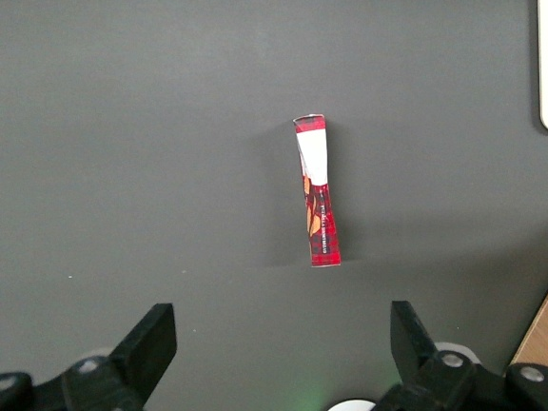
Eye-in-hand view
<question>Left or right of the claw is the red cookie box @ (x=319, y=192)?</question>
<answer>Right.</answer>
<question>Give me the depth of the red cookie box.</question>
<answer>About 19.8 inches.</answer>
